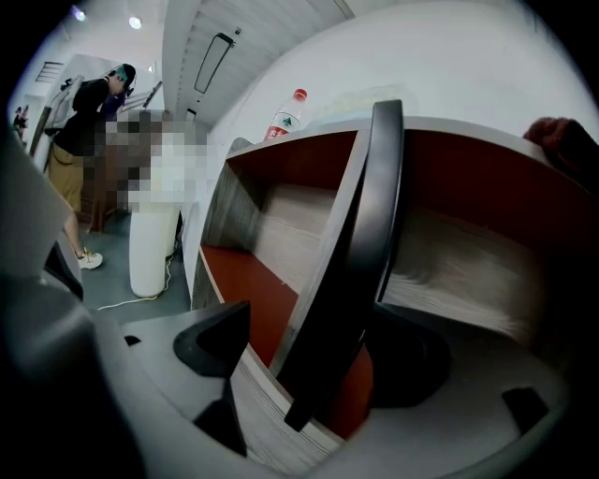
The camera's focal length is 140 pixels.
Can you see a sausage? No
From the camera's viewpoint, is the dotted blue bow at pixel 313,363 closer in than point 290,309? No dotted blue bow visible
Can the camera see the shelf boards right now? Yes
